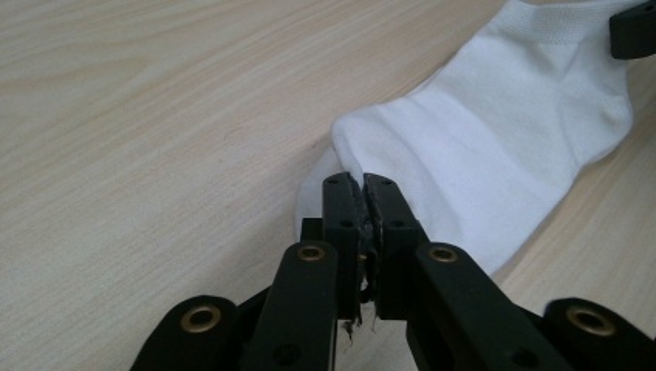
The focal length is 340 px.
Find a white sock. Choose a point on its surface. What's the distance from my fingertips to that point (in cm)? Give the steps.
Where the fingertips would meet: pixel (356, 207), depth ~ 11.4 cm
White sock: pixel (483, 142), depth ~ 16.5 cm
Forward = object depth - fingertip depth = 16.5 - 11.4 = 5.1 cm
Right of the fingertips ~ 6.7 cm
Down from the fingertips ~ -2.9 cm
Distance = sqrt(forward**2 + right**2 + down**2) = sqrt(5.1**2 + 6.7**2 + (-2.9)**2) = 8.9 cm
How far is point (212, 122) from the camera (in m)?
0.15
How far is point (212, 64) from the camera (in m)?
0.17
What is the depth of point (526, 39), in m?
0.17
